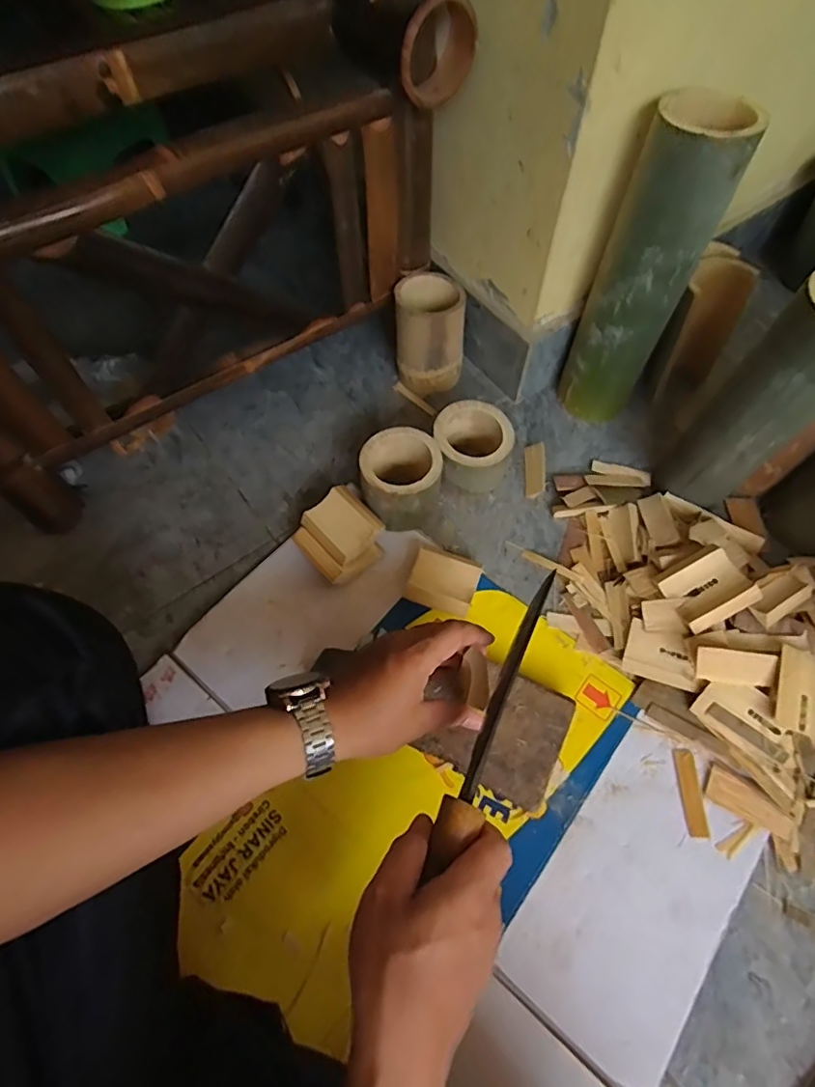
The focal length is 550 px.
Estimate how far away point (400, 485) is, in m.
0.589
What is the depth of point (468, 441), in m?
0.606
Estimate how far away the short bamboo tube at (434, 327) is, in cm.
71.2
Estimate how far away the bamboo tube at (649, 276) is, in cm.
60.6
